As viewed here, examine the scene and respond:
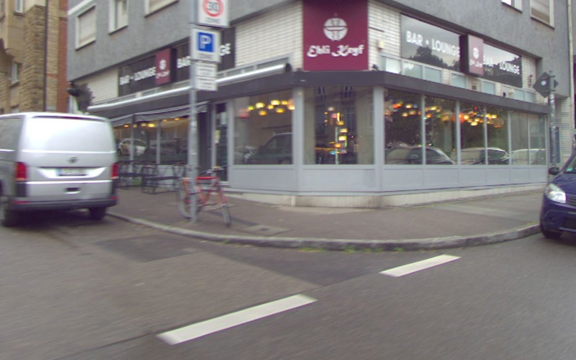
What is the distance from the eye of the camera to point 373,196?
33.7 feet

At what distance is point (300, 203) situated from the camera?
10.3 meters

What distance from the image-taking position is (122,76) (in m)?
16.8

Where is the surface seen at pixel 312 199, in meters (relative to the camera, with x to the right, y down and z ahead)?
(0.50, 0.38, 10.30)

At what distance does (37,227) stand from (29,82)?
61.4 feet

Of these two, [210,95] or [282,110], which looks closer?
[282,110]

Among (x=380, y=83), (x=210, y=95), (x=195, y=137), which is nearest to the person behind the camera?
(x=380, y=83)

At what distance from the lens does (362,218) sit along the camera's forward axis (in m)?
8.83

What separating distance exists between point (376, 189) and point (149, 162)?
26.9ft

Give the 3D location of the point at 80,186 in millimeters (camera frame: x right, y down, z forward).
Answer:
(-3600, 110, 8387)

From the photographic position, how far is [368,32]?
10449mm

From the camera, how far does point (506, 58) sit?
49.1ft

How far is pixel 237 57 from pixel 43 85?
16334mm

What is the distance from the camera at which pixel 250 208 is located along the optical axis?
9901mm

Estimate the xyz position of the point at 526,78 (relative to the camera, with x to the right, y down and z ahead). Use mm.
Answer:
(7595, -3141, 16019)

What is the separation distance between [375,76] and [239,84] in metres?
3.19

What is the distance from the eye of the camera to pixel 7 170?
318 inches

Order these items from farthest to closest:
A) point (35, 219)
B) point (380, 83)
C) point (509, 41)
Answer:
1. point (509, 41)
2. point (380, 83)
3. point (35, 219)

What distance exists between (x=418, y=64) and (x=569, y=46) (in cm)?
965

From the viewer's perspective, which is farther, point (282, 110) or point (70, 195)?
point (282, 110)

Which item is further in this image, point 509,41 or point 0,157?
point 509,41

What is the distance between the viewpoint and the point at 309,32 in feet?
34.3

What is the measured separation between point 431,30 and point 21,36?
72.4ft
